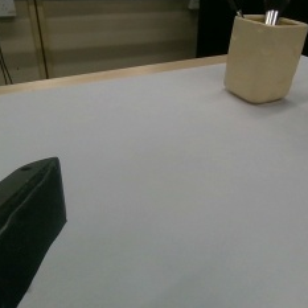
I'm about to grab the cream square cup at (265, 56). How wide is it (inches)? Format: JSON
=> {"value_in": 3.9}
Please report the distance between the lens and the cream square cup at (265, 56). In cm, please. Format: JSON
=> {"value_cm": 37.5}
